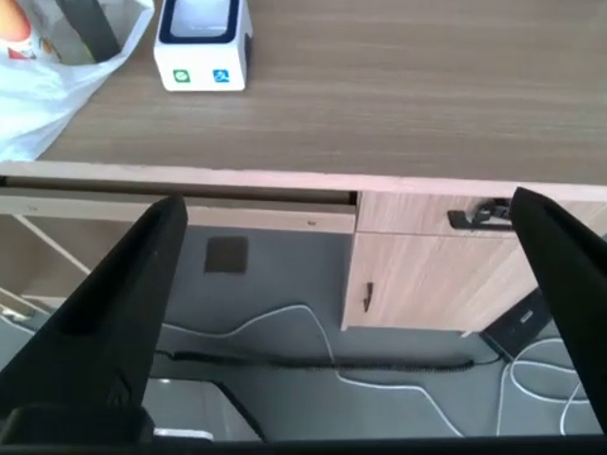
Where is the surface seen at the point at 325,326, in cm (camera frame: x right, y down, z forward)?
(5.6, 25.5, 106.9)

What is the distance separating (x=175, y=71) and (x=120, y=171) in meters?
0.13

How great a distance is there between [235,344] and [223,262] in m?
0.23

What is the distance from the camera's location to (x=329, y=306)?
3.570 ft

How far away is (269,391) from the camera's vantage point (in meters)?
1.04

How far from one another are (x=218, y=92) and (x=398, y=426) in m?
0.91

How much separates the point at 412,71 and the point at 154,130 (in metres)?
0.30

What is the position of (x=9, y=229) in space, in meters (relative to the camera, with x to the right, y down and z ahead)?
(-0.696, 0.004, 0.988)

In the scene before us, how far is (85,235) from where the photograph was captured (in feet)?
2.73

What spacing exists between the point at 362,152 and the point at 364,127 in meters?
0.03

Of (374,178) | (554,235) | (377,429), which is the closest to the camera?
(554,235)

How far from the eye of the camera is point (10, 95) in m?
0.42

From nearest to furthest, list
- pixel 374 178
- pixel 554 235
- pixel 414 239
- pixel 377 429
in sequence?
pixel 554 235 < pixel 374 178 < pixel 414 239 < pixel 377 429

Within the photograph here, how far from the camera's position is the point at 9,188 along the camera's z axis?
57.9 cm

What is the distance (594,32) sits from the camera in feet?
1.66

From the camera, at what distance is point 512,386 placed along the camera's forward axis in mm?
1049

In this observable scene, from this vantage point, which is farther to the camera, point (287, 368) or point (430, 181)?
point (287, 368)

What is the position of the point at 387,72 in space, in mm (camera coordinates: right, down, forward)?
(98, -181, 479)

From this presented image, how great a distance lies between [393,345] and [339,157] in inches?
30.10

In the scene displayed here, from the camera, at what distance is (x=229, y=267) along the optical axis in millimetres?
1134

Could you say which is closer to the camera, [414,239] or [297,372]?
[414,239]

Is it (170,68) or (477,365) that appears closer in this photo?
(170,68)

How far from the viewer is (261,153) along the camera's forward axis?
16.95 inches
